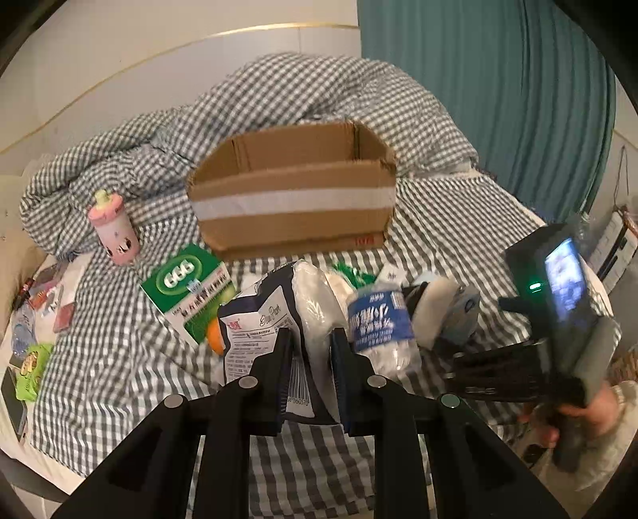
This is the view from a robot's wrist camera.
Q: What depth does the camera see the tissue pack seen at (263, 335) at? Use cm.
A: 13.5 cm
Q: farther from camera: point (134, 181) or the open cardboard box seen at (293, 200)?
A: Point (134, 181)
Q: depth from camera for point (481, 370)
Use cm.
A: 13.3 cm
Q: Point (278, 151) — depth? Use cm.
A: 43.6 cm
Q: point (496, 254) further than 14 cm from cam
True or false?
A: True
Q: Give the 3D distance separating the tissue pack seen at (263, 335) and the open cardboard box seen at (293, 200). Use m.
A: 0.193 m
